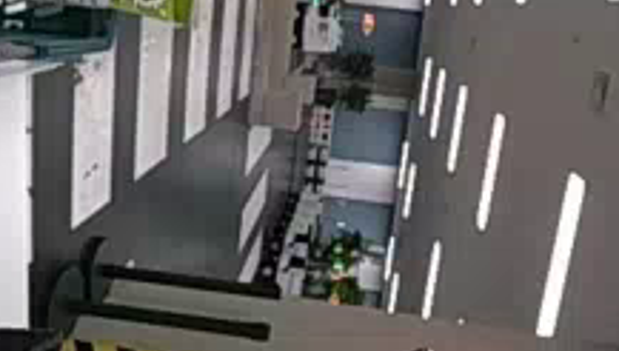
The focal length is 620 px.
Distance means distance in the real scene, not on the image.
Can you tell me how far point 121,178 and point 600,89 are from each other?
3015 millimetres

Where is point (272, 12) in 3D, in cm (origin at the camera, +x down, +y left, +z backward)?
(-184.4, 42.4, -690.4)

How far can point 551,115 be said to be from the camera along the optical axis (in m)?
4.912

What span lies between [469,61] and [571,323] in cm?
521.0

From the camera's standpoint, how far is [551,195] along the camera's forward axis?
15.431 feet

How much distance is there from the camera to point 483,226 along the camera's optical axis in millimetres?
6733

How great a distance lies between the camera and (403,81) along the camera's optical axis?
13.695 metres

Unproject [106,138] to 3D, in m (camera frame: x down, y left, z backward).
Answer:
(-0.175, 0.949, -2.869)

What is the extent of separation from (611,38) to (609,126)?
0.592m

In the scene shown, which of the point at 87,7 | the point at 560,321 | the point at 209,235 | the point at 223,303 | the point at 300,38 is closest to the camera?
the point at 87,7

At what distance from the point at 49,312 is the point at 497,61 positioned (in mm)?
5763

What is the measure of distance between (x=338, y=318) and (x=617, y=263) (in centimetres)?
162.5

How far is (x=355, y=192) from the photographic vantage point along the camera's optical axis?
1431.6cm

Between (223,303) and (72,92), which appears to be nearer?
(72,92)

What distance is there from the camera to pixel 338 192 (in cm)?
1437.0

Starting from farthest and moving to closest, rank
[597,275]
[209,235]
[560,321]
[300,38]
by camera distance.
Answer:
[300,38], [209,235], [560,321], [597,275]

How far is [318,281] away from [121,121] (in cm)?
831.2

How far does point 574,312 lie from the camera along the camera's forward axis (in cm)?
402.3

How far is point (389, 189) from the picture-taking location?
14217 mm

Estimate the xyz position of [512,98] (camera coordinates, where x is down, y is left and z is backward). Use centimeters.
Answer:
(-76.8, -199.7, -612.7)

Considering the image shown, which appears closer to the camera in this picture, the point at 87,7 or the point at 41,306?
the point at 87,7

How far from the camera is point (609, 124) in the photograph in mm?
3811

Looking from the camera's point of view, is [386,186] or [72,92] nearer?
[72,92]
